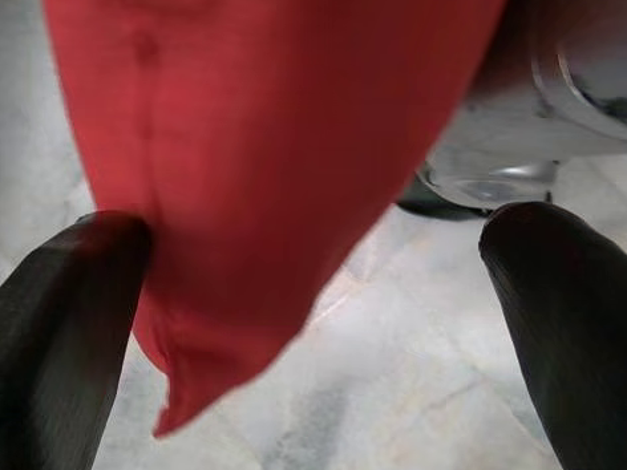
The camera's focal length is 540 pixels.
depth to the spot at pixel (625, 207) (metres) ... 0.673
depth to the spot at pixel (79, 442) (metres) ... 0.069
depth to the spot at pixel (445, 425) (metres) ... 0.699
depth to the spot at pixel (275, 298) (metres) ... 0.108
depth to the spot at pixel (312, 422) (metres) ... 0.729
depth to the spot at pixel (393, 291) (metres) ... 0.691
